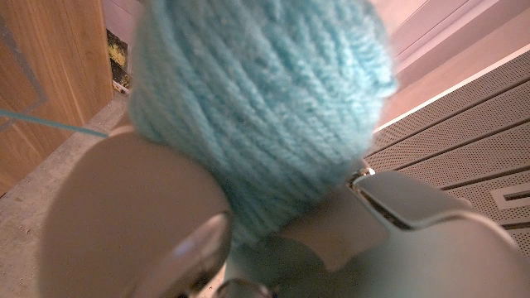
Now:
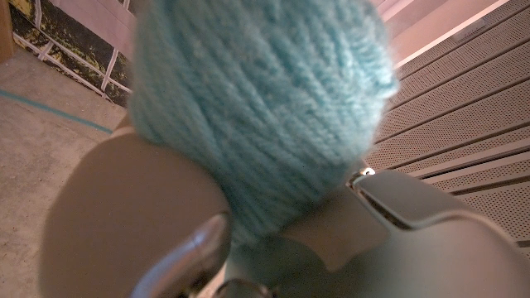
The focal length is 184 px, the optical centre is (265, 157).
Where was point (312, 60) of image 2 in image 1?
moved
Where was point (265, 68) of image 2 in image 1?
moved
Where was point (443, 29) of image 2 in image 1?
out of view
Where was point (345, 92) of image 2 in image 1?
moved
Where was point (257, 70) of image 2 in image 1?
moved
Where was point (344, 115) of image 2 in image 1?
moved
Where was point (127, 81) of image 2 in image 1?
hidden
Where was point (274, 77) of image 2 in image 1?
moved
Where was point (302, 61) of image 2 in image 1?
moved
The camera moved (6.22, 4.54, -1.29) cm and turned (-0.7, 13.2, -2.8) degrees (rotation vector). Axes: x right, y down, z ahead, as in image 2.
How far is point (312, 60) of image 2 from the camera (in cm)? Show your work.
Match in image 1: it moved, so can't triangulate
Depth ≈ 5.9 cm
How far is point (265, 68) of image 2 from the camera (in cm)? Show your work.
Match in image 1: it moved, so can't triangulate
Depth ≈ 5.8 cm
